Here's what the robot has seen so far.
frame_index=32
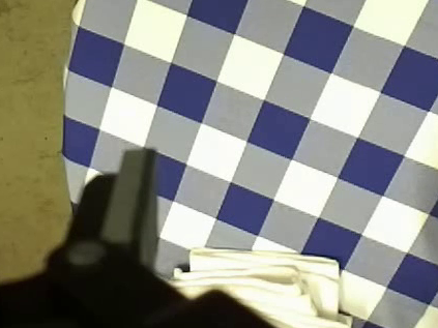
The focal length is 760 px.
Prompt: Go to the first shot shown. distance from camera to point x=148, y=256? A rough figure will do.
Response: Approximately 13 cm.

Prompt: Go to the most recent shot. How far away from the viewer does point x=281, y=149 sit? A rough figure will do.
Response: Approximately 64 cm.

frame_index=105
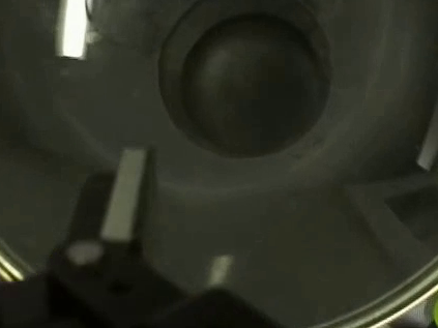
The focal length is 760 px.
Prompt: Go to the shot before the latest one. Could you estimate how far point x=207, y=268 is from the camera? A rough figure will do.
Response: Approximately 71 cm.

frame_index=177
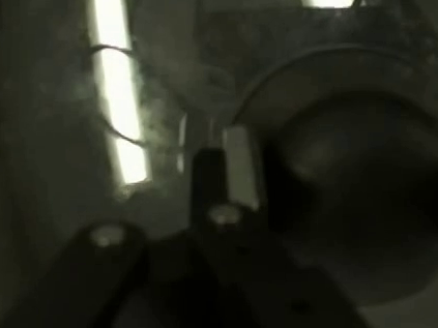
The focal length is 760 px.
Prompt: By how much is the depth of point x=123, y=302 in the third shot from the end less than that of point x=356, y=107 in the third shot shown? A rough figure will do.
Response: 6 cm.

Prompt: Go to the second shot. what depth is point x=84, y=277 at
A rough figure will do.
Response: Approximately 11 cm.

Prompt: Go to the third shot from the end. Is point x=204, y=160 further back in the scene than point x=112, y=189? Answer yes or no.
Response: Yes.

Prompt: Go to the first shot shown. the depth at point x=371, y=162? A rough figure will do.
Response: Approximately 63 cm.

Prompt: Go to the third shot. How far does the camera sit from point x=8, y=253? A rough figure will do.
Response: Approximately 24 cm.

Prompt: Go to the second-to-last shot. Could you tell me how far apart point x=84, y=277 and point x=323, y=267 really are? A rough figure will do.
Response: Approximately 24 cm.

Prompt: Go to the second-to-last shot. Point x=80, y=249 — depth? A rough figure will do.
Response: Approximately 12 cm.

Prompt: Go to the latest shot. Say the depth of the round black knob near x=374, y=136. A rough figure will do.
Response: Approximately 16 cm.

